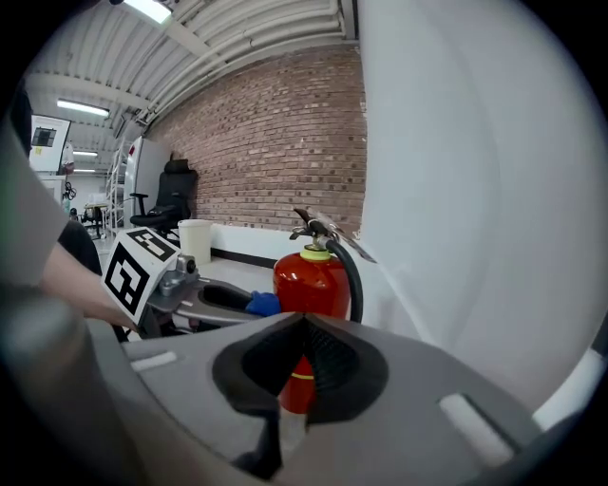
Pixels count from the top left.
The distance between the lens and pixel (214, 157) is 1.306 metres.
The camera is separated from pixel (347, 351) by 0.063 metres.
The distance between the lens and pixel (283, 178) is 1.150 metres.
